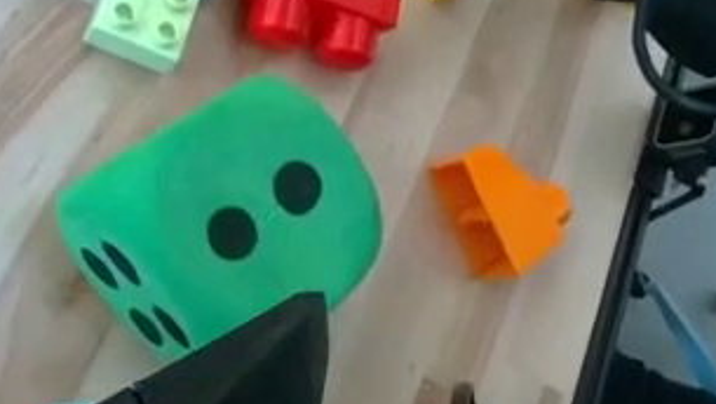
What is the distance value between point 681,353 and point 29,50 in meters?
1.62

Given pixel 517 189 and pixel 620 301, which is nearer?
pixel 517 189

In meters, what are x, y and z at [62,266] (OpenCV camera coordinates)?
(-0.104, 0.023, 0.292)

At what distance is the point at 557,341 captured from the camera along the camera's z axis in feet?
1.32

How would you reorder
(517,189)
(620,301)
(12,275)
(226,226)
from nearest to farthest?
(226,226) < (12,275) < (517,189) < (620,301)

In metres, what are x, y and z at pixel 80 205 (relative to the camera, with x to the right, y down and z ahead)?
(-0.086, 0.001, 0.256)

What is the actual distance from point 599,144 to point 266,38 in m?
0.22

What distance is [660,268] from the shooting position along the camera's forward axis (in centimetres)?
166.0

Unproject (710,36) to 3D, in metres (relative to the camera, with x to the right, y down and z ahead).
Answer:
(0.174, -0.082, 0.352)

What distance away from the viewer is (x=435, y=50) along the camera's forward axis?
390 mm

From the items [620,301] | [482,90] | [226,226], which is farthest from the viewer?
[620,301]

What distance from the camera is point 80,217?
0.26 m

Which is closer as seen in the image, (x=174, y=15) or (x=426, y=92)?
(x=174, y=15)

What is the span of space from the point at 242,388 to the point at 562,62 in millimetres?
393

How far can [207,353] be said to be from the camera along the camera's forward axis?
3.46 inches

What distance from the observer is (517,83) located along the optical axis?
416 millimetres

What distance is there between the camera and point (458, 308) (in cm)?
37.5

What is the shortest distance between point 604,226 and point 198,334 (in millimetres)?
274

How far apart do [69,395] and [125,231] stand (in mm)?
85

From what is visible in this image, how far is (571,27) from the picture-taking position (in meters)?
0.45

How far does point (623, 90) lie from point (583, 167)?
68 mm

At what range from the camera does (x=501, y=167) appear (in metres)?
0.36

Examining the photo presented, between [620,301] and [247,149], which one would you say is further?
[620,301]
